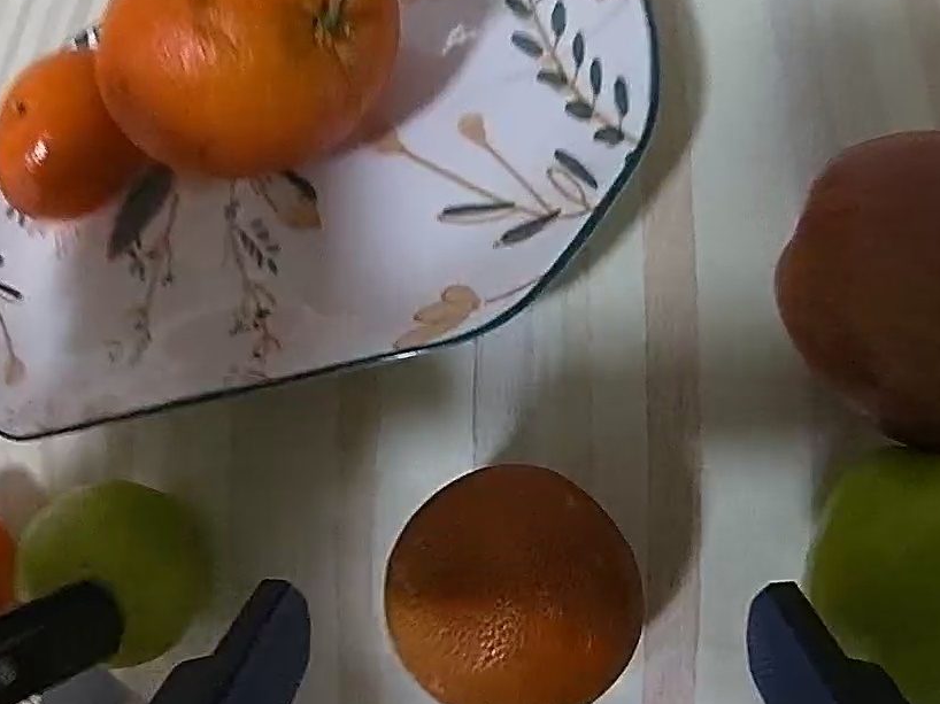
the orange fruit @ column 515, row 606 width	0.052 meters
straight-line distance the reddish-brown fruit @ column 935, row 264 to the orange fruit @ column 515, row 606	0.097 meters
deeper of the reddish-brown fruit @ column 935, row 264 and the orange fruit @ column 515, row 606	the orange fruit
